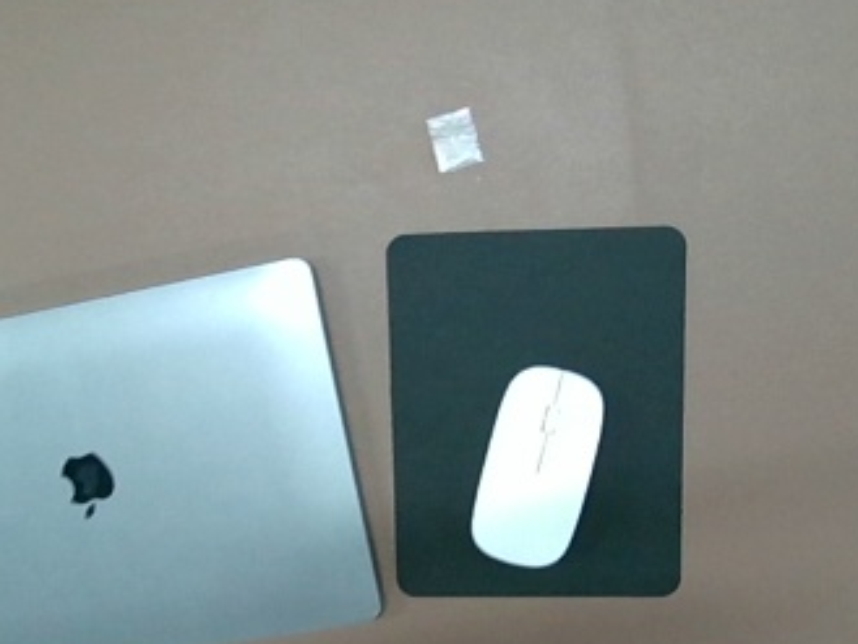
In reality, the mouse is 6.0cm wide.
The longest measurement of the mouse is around 11.4cm.
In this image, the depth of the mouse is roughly 56.9cm.
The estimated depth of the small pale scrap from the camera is 54.4cm.
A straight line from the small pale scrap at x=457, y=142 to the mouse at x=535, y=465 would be 18.1cm long.
